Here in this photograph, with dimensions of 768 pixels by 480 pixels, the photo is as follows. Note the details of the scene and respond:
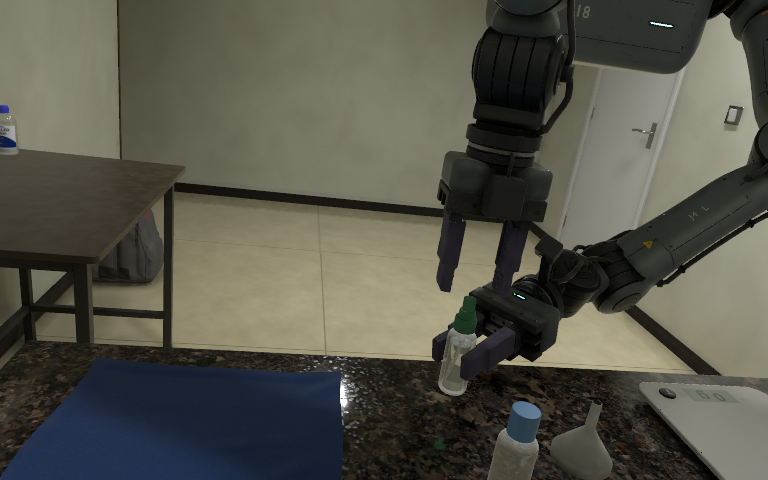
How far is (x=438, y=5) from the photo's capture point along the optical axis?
4053mm

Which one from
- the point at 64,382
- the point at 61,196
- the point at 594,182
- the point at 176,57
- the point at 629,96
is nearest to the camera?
the point at 64,382

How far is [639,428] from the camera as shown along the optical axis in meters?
0.576

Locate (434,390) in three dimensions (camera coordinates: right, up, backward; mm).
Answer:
(55, -163, -590)

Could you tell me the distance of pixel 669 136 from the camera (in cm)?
299.2

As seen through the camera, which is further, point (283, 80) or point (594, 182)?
point (283, 80)

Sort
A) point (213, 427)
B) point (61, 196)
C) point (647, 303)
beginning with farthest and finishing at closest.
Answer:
point (647, 303) > point (61, 196) > point (213, 427)

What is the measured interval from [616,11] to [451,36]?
3.553 metres

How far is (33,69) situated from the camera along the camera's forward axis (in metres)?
2.076

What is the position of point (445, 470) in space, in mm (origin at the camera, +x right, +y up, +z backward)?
(54, -202, -477)

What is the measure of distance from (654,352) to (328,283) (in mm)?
1739

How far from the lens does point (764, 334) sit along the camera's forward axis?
7.518 ft

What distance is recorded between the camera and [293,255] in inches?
131.82

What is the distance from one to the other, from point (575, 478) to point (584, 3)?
0.647 meters

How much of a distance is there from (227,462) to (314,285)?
2546mm

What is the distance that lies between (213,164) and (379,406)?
398.9 centimetres

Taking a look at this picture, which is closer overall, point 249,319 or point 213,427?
point 213,427

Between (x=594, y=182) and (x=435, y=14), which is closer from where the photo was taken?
(x=594, y=182)

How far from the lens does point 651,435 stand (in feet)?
1.861

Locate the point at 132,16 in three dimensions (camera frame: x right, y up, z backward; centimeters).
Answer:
(-176.3, 156.7, -382.1)

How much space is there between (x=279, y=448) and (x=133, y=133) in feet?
13.620

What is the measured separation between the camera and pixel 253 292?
279.5cm

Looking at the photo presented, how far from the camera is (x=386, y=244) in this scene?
148.74 inches
